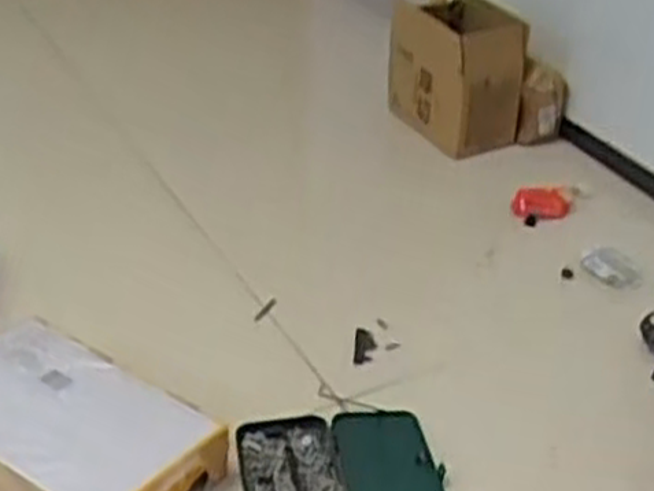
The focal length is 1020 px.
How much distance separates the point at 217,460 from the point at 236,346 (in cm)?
34.4

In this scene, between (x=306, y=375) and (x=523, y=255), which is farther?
(x=523, y=255)

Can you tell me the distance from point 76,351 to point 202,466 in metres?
0.231

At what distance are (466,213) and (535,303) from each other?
0.240 metres

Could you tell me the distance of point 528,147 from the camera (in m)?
1.886

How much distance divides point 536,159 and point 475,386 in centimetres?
58.0

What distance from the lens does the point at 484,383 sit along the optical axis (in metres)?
1.424

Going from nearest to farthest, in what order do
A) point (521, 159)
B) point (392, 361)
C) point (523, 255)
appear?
point (392, 361)
point (523, 255)
point (521, 159)

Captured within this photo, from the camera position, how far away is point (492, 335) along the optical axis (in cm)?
150.0

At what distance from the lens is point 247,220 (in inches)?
66.76

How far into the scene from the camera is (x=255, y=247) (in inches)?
64.24

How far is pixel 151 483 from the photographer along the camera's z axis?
1146 mm

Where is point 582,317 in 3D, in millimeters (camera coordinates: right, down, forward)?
(387, 109, 1527)

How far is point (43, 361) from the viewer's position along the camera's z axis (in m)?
1.299

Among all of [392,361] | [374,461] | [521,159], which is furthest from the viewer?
[521,159]

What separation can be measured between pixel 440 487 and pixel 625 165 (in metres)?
0.836

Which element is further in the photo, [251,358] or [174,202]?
[174,202]

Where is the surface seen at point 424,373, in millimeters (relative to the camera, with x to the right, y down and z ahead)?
(135, 178, 1409)

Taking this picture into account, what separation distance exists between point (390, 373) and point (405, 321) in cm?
11.5

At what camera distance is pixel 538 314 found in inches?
60.72

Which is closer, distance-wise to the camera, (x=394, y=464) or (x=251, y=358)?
(x=394, y=464)

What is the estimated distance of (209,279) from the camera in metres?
1.658

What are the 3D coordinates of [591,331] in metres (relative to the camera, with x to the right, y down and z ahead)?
(0.397, 0.129, 1.506)
